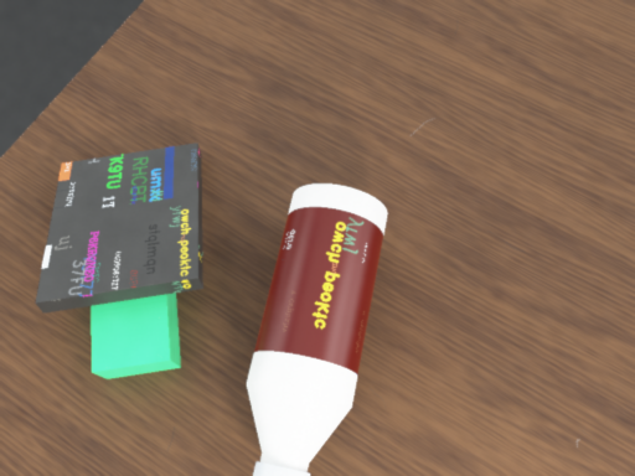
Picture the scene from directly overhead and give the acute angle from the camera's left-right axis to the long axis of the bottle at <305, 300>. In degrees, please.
78
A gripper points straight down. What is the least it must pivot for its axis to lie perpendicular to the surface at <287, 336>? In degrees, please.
20
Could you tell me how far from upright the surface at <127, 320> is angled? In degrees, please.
90
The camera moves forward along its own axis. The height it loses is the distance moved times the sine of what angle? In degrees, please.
68
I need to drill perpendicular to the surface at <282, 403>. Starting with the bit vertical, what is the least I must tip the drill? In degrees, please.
29
